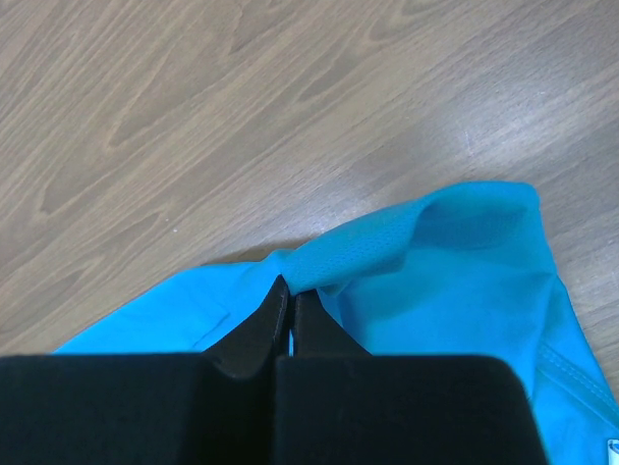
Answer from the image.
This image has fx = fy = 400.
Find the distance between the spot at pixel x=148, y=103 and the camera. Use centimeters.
30.9 cm
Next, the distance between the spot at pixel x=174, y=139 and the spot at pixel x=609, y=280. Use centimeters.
29.6 cm
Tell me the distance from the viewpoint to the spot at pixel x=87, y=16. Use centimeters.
32.2 cm
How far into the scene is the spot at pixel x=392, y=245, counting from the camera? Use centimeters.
13.4 cm
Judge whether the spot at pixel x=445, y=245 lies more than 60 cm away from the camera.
Nope
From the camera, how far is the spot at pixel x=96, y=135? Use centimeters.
33.3 cm
